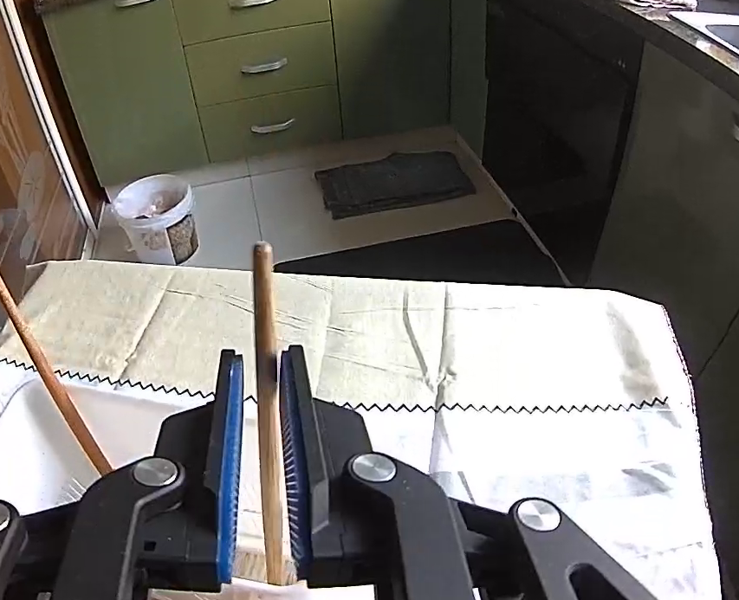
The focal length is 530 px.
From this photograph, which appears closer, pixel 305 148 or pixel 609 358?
pixel 609 358

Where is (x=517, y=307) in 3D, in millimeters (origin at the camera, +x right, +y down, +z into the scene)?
(124, 8, 435)

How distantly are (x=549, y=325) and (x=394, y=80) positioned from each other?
1.467m

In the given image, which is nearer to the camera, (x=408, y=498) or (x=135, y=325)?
(x=408, y=498)

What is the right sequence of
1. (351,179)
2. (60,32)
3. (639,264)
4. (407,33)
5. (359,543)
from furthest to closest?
(351,179) → (407,33) → (60,32) → (639,264) → (359,543)

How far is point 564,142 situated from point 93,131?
4.656 feet

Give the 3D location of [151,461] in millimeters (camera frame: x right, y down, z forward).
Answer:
(-35, 28, 81)

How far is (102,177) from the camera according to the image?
5.432ft

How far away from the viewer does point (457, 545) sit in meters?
0.071

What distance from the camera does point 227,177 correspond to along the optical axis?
1.787m

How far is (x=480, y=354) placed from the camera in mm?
404

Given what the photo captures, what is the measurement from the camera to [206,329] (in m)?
0.424

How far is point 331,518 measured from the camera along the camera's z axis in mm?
80

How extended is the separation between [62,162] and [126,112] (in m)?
0.273

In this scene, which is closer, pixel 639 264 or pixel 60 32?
pixel 639 264

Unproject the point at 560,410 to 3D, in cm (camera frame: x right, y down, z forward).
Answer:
(14.2, 8.2, 36.8)

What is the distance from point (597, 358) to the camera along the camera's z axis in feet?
1.300

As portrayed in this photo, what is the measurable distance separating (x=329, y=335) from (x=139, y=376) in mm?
154

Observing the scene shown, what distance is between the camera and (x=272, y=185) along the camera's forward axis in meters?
1.794

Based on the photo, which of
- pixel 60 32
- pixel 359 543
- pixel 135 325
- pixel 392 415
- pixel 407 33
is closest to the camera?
pixel 359 543

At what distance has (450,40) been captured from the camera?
1609mm

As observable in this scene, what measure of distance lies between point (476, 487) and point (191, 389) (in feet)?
0.712

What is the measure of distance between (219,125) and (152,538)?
1739mm
